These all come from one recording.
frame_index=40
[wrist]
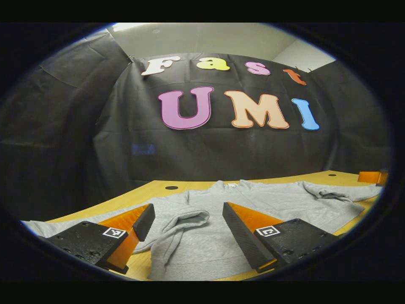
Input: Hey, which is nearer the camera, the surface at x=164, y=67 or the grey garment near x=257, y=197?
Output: grey garment near x=257, y=197
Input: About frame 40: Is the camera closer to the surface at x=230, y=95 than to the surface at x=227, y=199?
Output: no
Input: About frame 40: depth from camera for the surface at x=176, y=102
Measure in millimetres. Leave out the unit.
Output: 655
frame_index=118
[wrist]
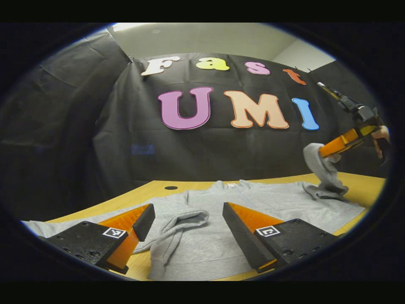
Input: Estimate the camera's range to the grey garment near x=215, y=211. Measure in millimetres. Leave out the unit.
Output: 272
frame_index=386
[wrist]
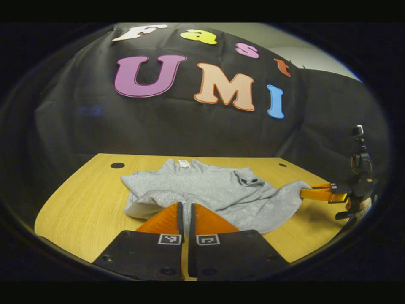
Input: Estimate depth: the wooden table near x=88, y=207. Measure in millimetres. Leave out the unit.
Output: 188
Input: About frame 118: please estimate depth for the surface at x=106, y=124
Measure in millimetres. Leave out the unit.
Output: 619
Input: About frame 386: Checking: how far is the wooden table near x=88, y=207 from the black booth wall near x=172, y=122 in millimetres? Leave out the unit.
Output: 482
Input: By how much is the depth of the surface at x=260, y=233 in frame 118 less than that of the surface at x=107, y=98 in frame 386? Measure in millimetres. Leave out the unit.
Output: 348
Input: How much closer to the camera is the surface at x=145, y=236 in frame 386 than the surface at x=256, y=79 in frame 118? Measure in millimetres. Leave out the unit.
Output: 616
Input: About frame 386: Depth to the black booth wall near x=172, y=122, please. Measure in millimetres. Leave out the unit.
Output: 563
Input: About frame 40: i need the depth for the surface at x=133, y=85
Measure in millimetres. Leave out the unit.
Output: 663
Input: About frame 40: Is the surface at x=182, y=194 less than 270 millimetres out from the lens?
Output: no
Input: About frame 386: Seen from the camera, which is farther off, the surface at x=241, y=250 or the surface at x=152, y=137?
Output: surface at x=152, y=137
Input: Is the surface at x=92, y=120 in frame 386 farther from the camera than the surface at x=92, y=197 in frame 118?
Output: no
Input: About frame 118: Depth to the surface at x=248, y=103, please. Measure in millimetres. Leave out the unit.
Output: 652
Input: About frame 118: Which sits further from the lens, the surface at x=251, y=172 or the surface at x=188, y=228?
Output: surface at x=251, y=172
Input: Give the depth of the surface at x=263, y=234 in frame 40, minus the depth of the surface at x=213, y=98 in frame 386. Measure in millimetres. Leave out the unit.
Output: -507
